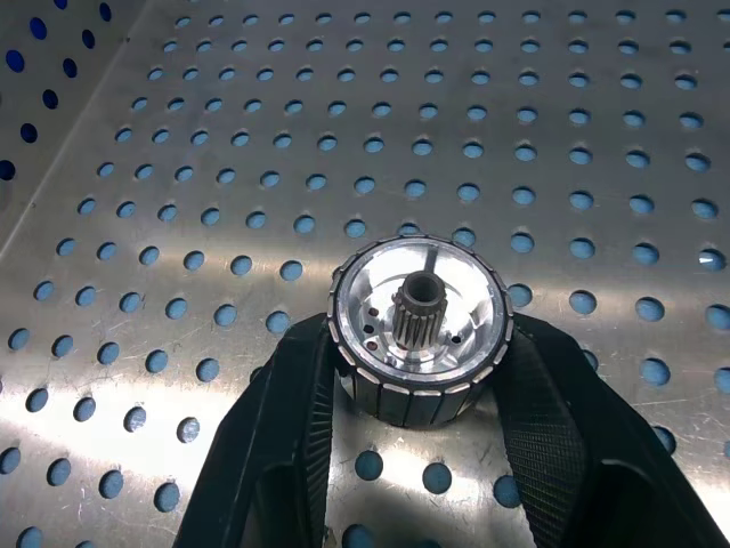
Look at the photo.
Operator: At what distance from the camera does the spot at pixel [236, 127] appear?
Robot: The camera is 16.1 centimeters from the spot at pixel [236, 127].
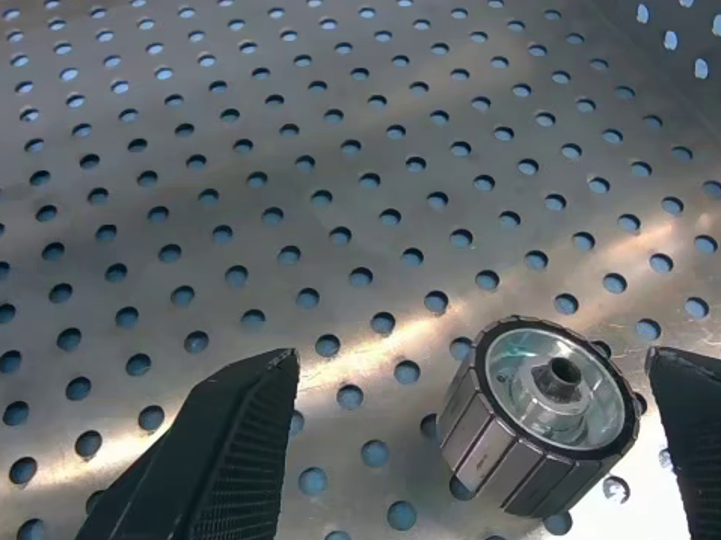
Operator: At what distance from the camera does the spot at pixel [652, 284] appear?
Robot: The camera is 17.3 centimeters from the spot at pixel [652, 284].
